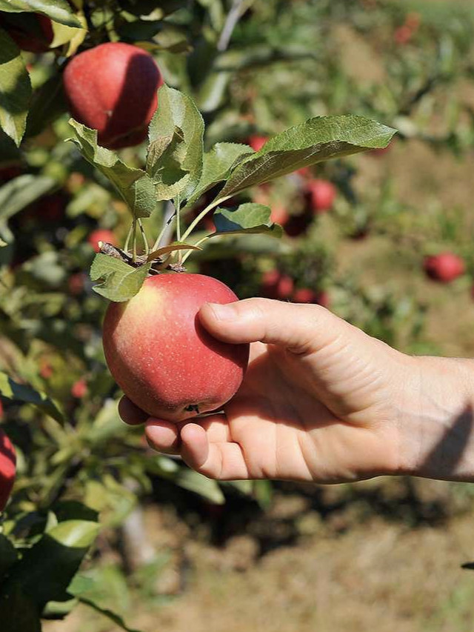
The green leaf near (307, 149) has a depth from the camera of 574 mm.
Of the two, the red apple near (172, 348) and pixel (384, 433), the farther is pixel (384, 433).
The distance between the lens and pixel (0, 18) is 683 mm.
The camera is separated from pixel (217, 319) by 592 mm.
